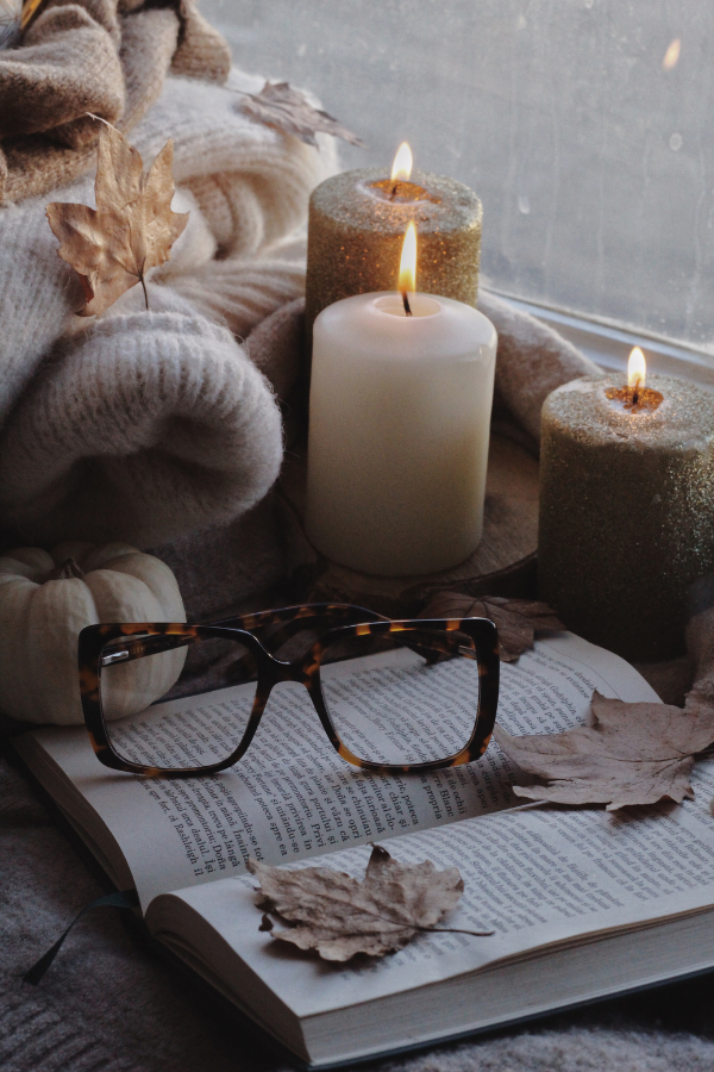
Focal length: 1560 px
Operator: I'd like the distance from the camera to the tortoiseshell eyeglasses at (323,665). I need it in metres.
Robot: It's roughly 0.569 metres from the lens.
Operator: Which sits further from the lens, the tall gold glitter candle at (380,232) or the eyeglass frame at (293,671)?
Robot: The tall gold glitter candle, I'd say.
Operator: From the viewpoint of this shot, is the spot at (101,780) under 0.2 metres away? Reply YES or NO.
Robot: NO
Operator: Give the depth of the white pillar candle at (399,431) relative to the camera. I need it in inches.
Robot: Its depth is about 22.9 inches.
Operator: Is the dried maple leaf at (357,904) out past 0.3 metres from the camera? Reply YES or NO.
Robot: YES
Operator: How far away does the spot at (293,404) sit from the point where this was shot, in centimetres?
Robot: Around 66.9 centimetres.
